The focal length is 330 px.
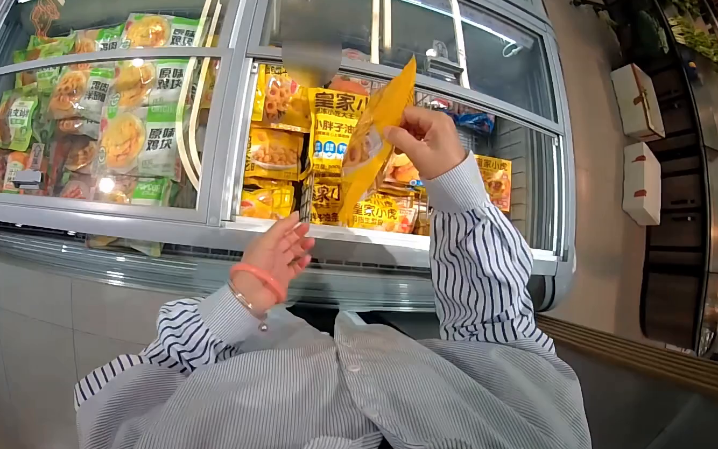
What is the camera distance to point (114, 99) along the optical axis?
0.608 meters

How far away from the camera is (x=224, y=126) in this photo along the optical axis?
0.500 m

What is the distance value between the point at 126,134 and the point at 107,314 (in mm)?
1028

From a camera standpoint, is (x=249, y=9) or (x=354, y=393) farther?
(x=249, y=9)

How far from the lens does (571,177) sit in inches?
28.44

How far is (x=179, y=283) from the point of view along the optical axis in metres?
0.661

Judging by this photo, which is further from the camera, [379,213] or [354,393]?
[379,213]

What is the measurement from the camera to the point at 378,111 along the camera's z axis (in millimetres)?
365

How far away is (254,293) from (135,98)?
61.2 centimetres

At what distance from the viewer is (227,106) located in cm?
50.0

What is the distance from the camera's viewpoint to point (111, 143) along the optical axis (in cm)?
58.7

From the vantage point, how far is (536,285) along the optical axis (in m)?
0.902

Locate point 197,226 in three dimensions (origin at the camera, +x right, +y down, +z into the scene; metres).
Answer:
(-0.256, 0.002, 0.486)

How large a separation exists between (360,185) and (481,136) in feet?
3.238

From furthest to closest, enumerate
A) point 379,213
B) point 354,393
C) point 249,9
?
point 379,213
point 249,9
point 354,393

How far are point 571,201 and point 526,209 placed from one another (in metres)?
0.243

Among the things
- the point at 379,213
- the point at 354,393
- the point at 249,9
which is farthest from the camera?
the point at 379,213

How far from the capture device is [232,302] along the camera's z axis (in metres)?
0.326

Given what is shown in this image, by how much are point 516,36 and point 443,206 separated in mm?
742

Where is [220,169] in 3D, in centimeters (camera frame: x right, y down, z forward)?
(-22.2, -9.1, 49.9)

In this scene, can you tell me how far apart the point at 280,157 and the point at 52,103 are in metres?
0.708

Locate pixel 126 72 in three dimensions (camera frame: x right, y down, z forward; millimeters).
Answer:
(-549, -383, 599)
